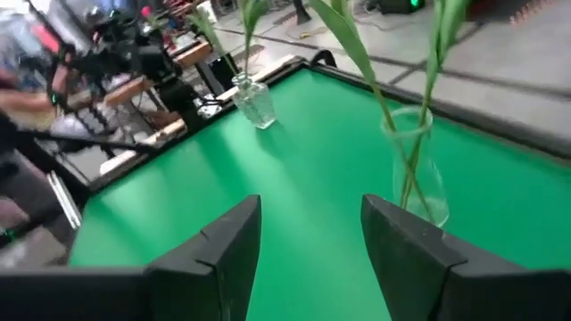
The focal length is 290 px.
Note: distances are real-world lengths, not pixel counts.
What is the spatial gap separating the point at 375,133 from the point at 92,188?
794 millimetres

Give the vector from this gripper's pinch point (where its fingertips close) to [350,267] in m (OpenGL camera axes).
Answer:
(0.069, -0.110, -0.240)

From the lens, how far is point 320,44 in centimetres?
361.3

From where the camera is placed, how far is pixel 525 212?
318 mm

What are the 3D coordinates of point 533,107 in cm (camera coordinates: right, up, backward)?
(141.5, 30.4, -162.6)

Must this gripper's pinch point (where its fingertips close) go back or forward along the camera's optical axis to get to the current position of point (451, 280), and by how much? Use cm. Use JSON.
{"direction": "back", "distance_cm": 5.1}

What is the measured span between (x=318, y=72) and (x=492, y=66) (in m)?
1.902

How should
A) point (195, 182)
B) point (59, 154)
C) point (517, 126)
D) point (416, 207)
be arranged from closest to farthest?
point (416, 207)
point (517, 126)
point (195, 182)
point (59, 154)

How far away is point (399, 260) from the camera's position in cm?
8.0

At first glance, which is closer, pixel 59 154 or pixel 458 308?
pixel 458 308

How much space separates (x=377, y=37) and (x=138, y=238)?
3.270m

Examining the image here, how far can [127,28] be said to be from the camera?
59.2 cm

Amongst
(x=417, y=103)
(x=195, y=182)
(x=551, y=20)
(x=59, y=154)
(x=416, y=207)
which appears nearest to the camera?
(x=416, y=207)

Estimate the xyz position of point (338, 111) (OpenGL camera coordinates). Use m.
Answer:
(0.118, 0.106, -0.625)

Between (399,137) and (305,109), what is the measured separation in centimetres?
43.0

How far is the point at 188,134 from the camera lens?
2.764ft

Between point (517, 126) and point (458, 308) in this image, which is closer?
point (458, 308)

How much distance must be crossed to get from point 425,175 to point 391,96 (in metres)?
0.319

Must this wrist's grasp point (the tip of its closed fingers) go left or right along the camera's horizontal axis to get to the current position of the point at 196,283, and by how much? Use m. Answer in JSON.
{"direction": "left", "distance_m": 0.025}

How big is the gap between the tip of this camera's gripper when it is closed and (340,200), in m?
0.338

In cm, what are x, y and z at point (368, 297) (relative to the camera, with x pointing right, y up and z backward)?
(9.3, -14.9, -31.6)

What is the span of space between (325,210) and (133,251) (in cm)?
38.1

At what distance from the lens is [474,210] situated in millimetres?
342

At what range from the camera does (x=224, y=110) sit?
86.2cm

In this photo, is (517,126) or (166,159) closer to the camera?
(517,126)

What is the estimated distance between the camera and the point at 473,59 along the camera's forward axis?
220.4 centimetres

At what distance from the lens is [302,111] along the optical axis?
0.689 metres
